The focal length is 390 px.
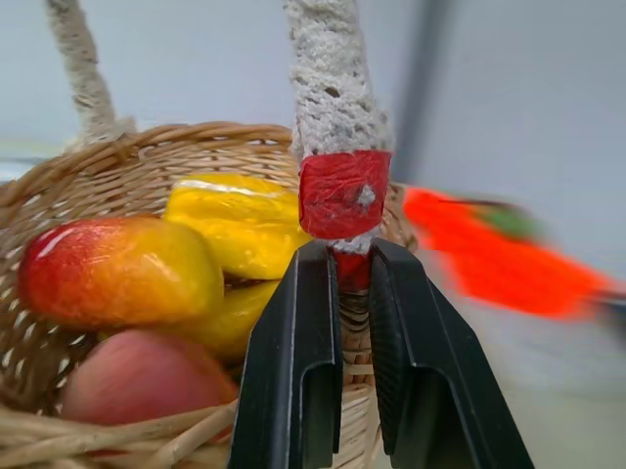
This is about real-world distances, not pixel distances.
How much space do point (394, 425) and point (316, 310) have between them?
0.079 ft

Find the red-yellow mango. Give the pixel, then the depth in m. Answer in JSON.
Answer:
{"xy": [118, 274], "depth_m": 0.153}

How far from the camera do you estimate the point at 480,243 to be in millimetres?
396

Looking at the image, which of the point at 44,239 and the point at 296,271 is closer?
the point at 296,271

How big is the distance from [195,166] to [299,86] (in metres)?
0.190

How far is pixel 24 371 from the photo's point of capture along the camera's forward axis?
7.00 inches

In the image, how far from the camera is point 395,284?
7.3 cm

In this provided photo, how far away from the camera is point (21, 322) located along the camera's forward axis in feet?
0.567

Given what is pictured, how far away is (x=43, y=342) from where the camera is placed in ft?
0.597

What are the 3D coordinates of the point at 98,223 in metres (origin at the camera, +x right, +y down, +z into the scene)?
(-0.091, -0.005, 0.166)

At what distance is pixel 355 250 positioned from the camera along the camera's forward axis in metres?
0.083

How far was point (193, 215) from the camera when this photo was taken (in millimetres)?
198

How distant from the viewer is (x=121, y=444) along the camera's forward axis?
0.081 metres

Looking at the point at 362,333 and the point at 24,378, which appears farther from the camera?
the point at 24,378

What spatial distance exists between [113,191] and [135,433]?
7.14 inches

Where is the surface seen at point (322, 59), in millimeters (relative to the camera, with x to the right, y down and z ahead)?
(3, -36, 78)

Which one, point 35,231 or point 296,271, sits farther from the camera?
point 35,231
